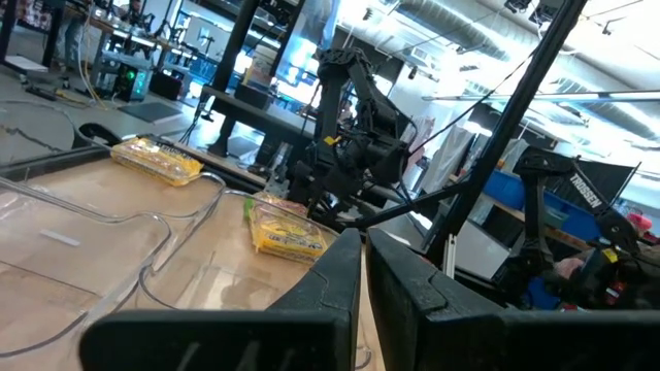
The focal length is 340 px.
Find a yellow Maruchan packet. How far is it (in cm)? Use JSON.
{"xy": [157, 160], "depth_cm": 62.0}
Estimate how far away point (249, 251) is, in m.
0.504
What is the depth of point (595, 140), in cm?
463.3
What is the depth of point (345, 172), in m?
0.637
